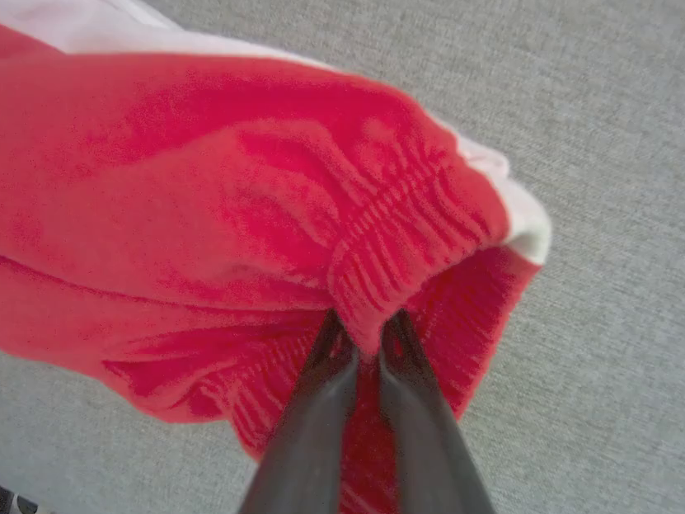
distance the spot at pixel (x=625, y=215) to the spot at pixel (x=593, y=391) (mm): 55
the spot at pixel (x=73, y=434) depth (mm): 153
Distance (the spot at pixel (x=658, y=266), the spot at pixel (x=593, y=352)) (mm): 33
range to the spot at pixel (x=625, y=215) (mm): 120
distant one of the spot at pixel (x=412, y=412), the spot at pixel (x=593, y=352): spot at pixel (x=593, y=352)
